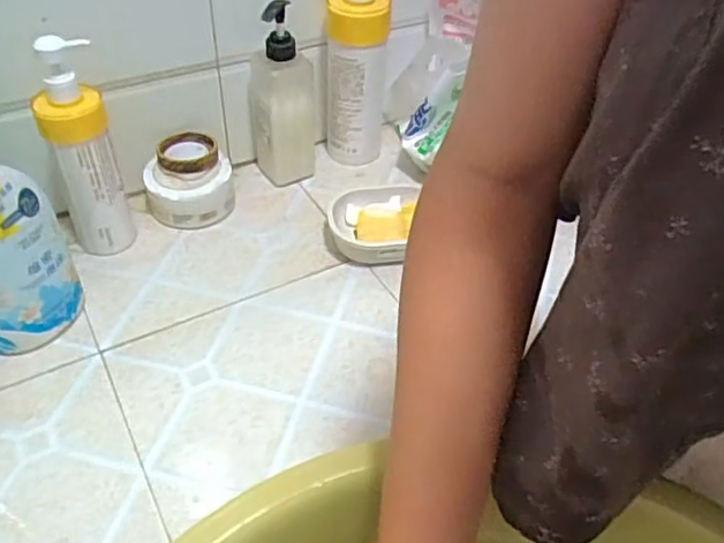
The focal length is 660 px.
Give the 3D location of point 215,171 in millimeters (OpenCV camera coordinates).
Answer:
(-177, -121, 795)

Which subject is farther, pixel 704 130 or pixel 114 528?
pixel 114 528

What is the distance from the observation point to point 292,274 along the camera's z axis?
2.502 ft

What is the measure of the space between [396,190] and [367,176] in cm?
10.9

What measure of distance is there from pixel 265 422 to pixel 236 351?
0.303 feet

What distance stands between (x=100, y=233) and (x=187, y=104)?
19.1 cm

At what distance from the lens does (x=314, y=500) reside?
379 millimetres

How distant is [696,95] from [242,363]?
53.9 centimetres

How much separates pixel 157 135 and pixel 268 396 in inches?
14.83

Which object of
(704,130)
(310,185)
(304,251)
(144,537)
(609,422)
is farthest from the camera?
(310,185)

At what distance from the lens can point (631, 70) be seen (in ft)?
0.69

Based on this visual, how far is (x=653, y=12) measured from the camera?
200mm

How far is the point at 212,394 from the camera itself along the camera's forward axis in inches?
24.66

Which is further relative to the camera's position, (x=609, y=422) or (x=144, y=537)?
(x=144, y=537)

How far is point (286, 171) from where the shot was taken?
0.90 m

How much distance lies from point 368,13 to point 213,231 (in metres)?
0.32

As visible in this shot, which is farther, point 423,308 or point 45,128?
point 45,128

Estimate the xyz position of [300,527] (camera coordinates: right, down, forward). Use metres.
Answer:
(-0.035, 0.145, 0.377)

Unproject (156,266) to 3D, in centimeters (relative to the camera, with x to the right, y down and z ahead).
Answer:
(-23.1, -0.5, 74.2)

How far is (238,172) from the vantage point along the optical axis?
0.90m

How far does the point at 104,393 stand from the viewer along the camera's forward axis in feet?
2.05

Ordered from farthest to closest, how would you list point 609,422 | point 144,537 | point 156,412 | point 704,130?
point 156,412, point 144,537, point 609,422, point 704,130

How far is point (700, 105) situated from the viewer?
0.18 m
